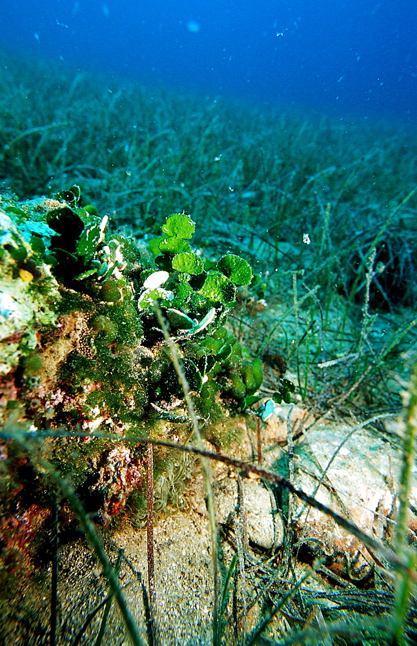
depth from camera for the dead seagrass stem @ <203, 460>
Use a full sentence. Along the camera's viewing axis, the dead seagrass stem @ <203, 460> is 21.2 centimetres out.
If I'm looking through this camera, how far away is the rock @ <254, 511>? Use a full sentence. The camera sees the rock @ <254, 511> at a depth of 32.1 centimetres.
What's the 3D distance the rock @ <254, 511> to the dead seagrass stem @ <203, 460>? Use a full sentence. distance from the rock @ <254, 511> to the dead seagrass stem @ <203, 460> is roughly 14.5 centimetres
